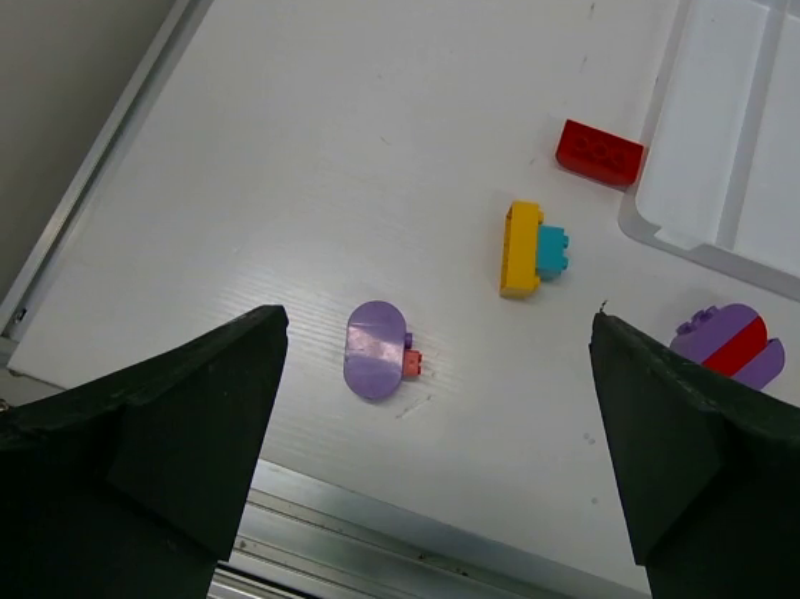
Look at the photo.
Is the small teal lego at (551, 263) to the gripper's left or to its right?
right
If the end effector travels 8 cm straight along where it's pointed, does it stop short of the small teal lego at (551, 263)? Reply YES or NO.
YES
